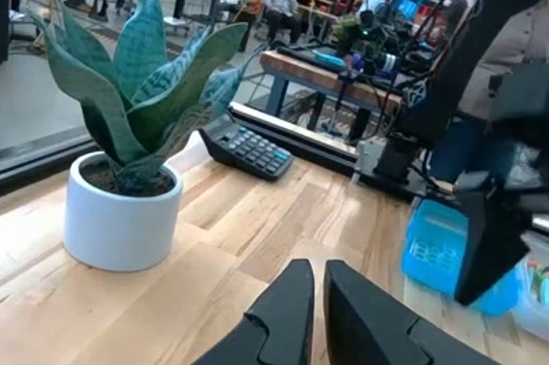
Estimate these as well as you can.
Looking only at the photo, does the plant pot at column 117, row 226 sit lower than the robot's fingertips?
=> no
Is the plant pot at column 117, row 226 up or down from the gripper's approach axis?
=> down
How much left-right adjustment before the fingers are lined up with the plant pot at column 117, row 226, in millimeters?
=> left 150 mm
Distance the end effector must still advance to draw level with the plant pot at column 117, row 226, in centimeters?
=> 24.8 cm
